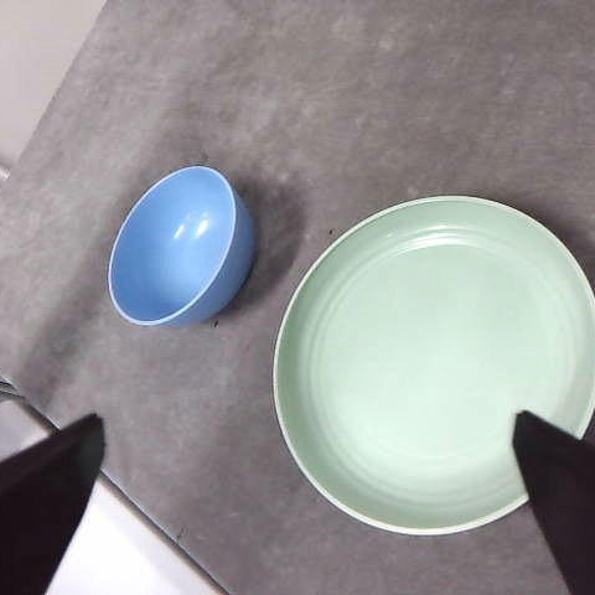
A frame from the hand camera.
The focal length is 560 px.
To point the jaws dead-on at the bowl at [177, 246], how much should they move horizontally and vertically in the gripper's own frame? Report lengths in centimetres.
It's 11.7cm left and 6.8cm down.
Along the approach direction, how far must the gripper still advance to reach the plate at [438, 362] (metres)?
0.198m more.
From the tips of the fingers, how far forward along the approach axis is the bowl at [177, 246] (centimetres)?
38.0cm or so.
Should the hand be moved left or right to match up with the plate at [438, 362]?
Looks like right.
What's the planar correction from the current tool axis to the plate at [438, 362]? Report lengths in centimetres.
You'd move 7.8cm right and 8.9cm down.
